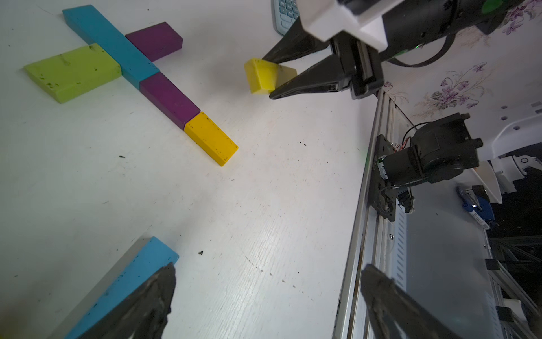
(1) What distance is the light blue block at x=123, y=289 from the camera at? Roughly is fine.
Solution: 0.14 m
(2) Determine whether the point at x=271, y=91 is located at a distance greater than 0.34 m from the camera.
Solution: No
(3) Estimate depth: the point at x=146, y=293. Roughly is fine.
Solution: 0.08 m
